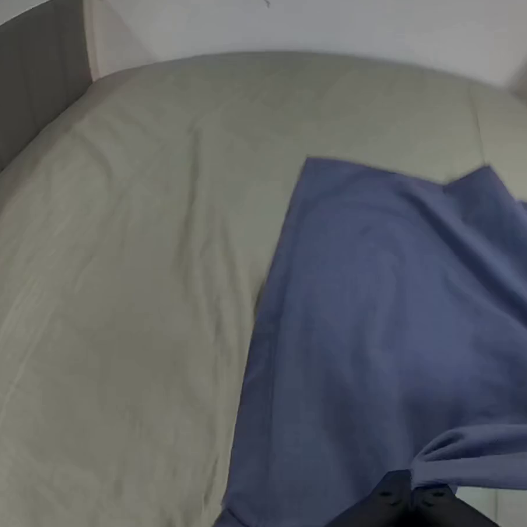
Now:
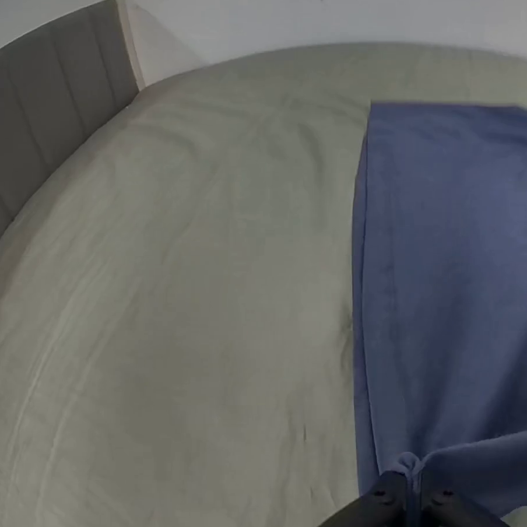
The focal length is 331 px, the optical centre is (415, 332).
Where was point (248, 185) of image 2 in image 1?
[138, 223]
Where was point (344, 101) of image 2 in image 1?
[241, 131]
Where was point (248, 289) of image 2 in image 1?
[121, 318]
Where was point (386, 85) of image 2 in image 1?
[287, 112]
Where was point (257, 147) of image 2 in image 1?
[155, 182]
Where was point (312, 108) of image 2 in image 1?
[211, 139]
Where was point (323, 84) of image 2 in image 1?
[234, 108]
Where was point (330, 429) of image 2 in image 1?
[152, 424]
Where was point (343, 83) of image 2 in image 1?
[251, 107]
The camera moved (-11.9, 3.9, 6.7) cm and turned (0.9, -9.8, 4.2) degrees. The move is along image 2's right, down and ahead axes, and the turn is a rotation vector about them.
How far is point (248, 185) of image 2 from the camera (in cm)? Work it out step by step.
Match in image 1: (138, 223)
Lens distortion: too large to triangulate
Estimated depth: about 26.9 cm
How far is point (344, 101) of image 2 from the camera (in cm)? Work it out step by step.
Match in image 1: (241, 131)
Lens distortion: too large to triangulate
Estimated depth: about 38.8 cm
